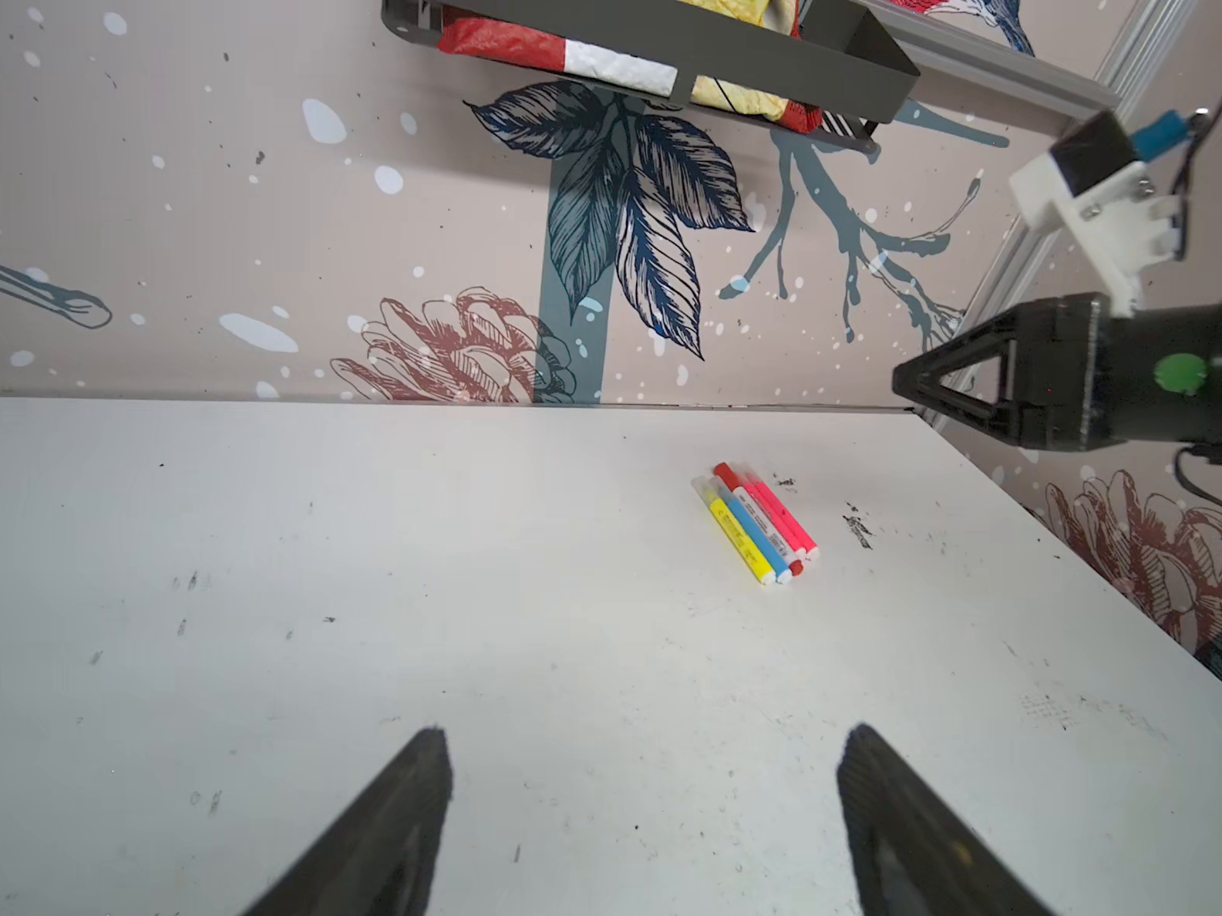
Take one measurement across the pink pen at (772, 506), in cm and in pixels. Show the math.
Actual size ≈ 13.6 cm
Edges: (736, 463), (815, 558)
Size in pixels = √((815 - 736)² + (558 - 463)²) = 124 px
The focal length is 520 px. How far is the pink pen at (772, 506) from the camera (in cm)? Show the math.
Distance from the camera = focal length · actual size / size in pixels = 520 · 13.6 / 124 = 57.0 cm
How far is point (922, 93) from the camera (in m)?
0.59
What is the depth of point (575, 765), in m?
0.32
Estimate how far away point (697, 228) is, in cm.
61.3
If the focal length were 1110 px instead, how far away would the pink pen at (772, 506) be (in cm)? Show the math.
Distance from the camera = focal length · actual size / size in pixels = 1110 · 13.6 / 124 = 121.7 cm
